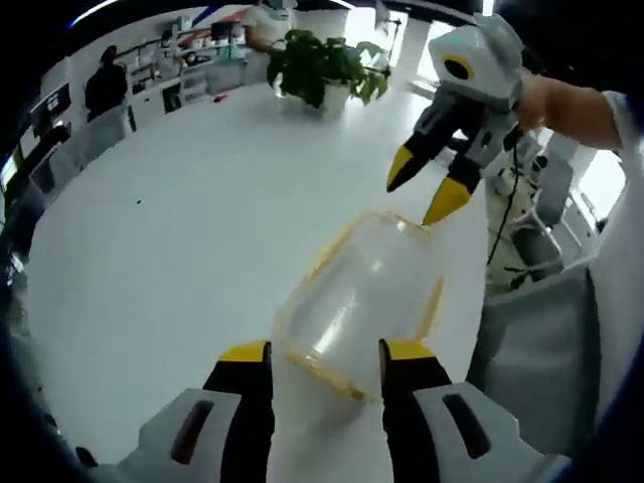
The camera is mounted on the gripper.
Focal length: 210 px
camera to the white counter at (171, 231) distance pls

The depth is 26.1 centimeters.

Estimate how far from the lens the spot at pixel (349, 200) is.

It's about 34.3 centimeters away.

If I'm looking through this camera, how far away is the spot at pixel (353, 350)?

20.2 centimeters, roughly.

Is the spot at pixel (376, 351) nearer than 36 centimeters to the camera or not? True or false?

True.

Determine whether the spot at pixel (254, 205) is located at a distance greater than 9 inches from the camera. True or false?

True.

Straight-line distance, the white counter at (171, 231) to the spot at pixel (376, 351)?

About 32.3 centimeters apart.

